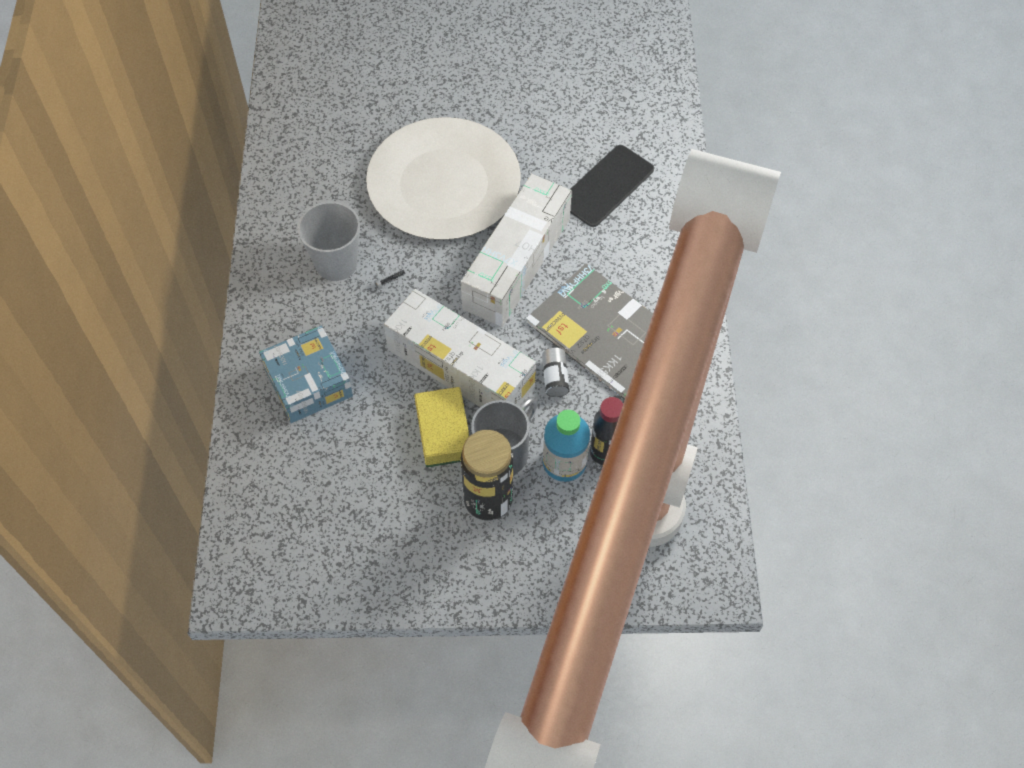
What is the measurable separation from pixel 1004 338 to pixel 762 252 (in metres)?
0.528

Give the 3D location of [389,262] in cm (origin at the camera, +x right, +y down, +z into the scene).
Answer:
(-18.1, -18.0, 184.0)

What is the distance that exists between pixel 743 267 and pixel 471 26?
886 mm

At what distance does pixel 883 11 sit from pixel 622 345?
67.45 inches

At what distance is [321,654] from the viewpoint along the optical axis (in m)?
2.243

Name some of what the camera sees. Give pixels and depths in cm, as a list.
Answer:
- cup [330,235]: 182.8 cm
- box [516,250]: 176.2 cm

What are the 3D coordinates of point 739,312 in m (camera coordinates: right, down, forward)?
(0.478, -0.150, 2.607)

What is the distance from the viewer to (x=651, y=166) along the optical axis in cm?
192.0

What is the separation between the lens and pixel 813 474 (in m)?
2.424

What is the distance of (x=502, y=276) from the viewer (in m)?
1.740

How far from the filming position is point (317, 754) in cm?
215.7

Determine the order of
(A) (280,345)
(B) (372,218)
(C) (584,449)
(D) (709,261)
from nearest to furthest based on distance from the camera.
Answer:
(D) (709,261) → (C) (584,449) → (A) (280,345) → (B) (372,218)

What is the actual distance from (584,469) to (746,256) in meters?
1.155

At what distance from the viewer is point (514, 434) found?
66.78 inches

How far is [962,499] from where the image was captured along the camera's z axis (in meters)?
2.399

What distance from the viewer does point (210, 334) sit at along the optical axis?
2174 mm

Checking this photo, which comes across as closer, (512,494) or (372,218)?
(512,494)

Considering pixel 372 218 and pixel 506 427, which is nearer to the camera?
pixel 506 427
